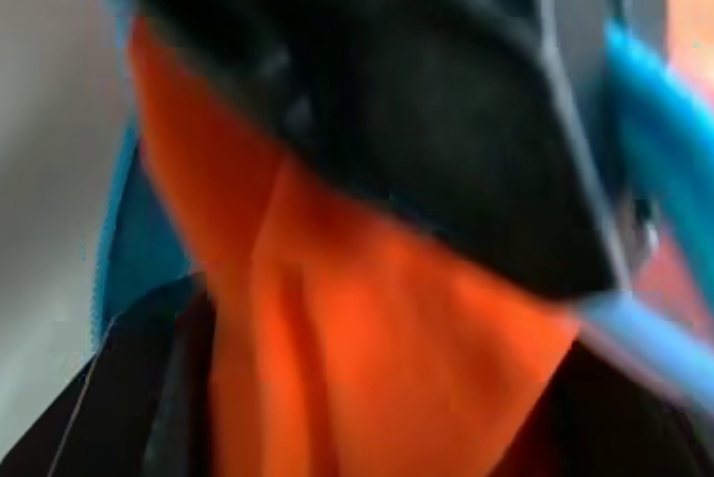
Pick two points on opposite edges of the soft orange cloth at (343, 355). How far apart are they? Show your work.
Physical span ≈ 3.4 cm
Endpoints: (212, 366), (574, 336)
Apparent span = √((574 - 212)² + (366 - 336)²) = 363 px
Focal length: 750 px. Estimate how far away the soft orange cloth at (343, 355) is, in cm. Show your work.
Distance from the camera = focal length · physical span / apparent span = 750 · 3.4 / 363 = 7.0 cm
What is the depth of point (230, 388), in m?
0.07
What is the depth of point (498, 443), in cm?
6.8
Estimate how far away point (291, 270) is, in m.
0.06
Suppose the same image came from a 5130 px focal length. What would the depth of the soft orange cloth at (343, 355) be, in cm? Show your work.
Distance from the camera = focal length · physical span / apparent span = 5130 · 3.4 / 363 = 48.0 cm
